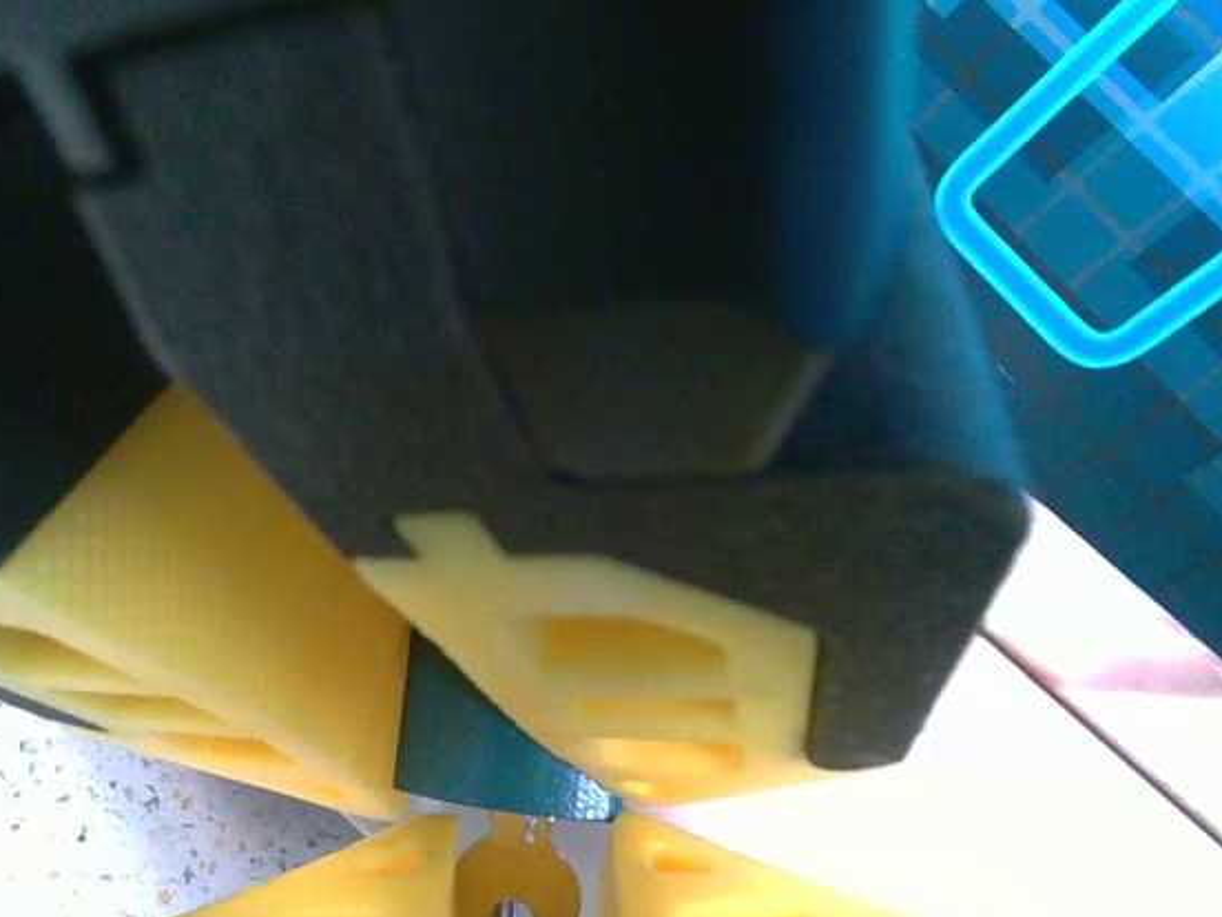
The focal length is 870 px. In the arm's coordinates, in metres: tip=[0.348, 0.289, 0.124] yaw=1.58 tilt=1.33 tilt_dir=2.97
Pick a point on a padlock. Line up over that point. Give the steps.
Padlock: at (494, 776)
Going straight down, the gripper lands at: (532, 862)
Error right in the image ≈ -0.014 m
Error up in the image ≈ -0.002 m
Image right, in the arm's axes = (cos(yaw), sin(yaw)) = (cos(1.58), sin(1.58)) = (-0.009, 1.000)
Image up, in the arm's axes = (-sin(yaw), cos(yaw)) = (-1.000, -0.009)
Move = error right × image right + error up × image up = -0.014 × (-0.009, 1.000) + (-0.002) × (-1.000, -0.009) = (0.002, -0.014) m
New position = tip + move = (0.348, 0.289) + (0.002, -0.014) = (0.350, 0.275) m
Distance to move = √(0.002² + (-0.014)²) = 0.014 m
Lined up to begin with (within 0.02 m)? 0.014 < 0.02, so yes
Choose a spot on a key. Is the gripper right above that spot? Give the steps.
Key: at (521, 893)
Going straight down, the gripper lands at: (532, 862)
Error right in the image ≈ -0.004 m
Error up in the image ≈ -0.006 m
Image right, in the arm's axes = (cos(yaw), sin(yaw)) = (cos(1.58), sin(1.58)) = (-0.009, 1.000)
Image up, in the arm's axes = (-sin(yaw), cos(yaw)) = (-1.000, -0.009)
Move = error right × image right + error up × image up = -0.004 × (-0.009, 1.000) + (-0.006) × (-1.000, -0.009) = (0.006, -0.004) m
New position = tip + move = (0.348, 0.289) + (0.006, -0.004) = (0.354, 0.285) m
Distance to move = √(0.006² + (-0.004)²) = 0.007 m
Lined up (within 0.02 m)? 0.007 < 0.02, so yes
